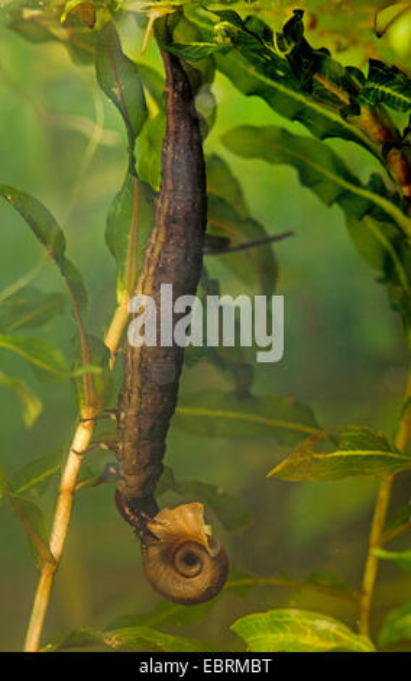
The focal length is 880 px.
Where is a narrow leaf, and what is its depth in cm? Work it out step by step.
Position in the image: (128, 641)
Endpoints: (52, 639), (214, 648)
Size in the image = √((214 - 52)² + (648 - 639)²) = 162 px
True size ≈ 2.1 cm
Distance = focal length × true size / size in the image = 880 × 2.1 / 162 = 11.4 cm
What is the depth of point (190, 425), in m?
0.114
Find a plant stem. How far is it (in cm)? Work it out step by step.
Position in the image: (68, 500)
Endpoints: (25, 651), (120, 306)
Size in the image = √((120 - 25)² + (651 - 306)²) = 358 px
True size ≈ 4.6 cm
Distance = focal length × true size / size in the image = 880 × 4.6 / 358 = 11.3 cm
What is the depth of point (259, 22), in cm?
10.9
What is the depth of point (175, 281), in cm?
11.1
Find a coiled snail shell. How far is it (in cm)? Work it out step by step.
Position in the image: (184, 557)
Endpoints: (168, 509), (198, 602)
Size in the image = √((198 - 168)² + (602 - 509)²) = 98 px
True size ≈ 1.2 cm
Distance = focal length × true size / size in the image = 880 × 1.2 / 98 = 10.8 cm
